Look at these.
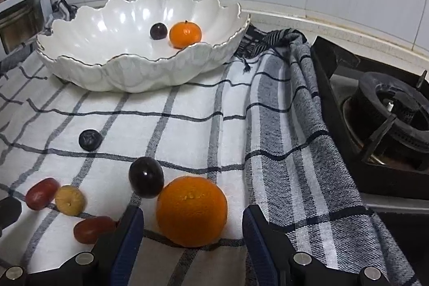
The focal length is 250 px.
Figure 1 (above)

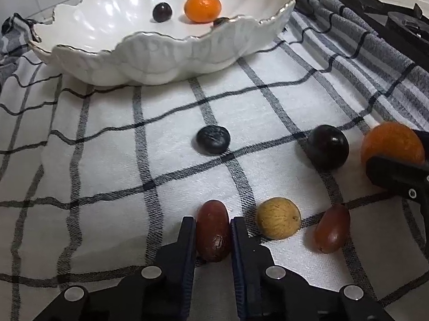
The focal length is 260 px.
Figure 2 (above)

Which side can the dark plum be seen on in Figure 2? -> right
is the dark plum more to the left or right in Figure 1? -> left
